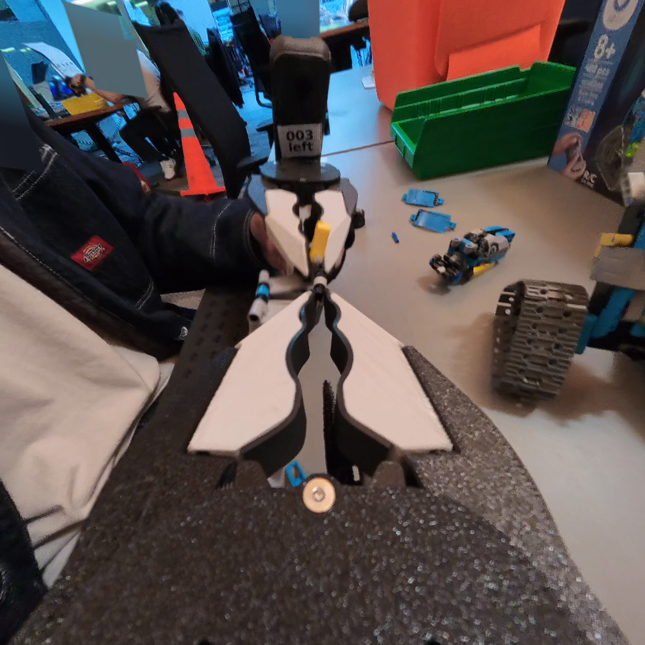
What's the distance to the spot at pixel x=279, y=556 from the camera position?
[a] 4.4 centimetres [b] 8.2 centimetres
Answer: a
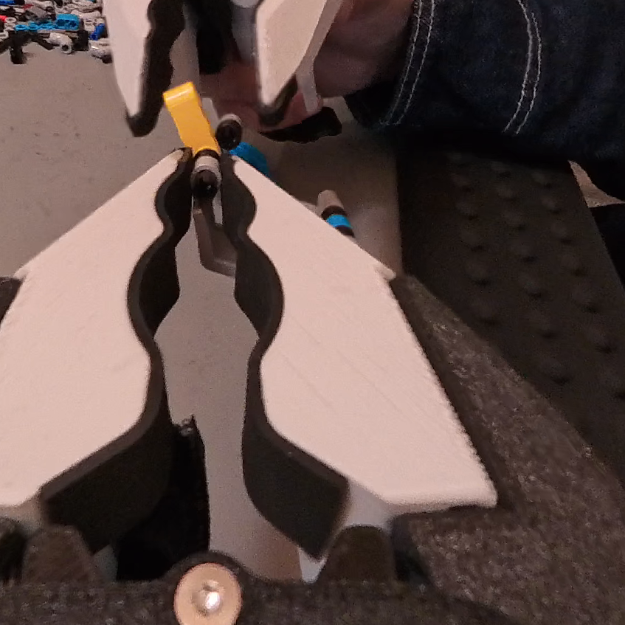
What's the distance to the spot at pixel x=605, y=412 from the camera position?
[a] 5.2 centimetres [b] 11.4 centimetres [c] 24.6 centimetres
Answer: c
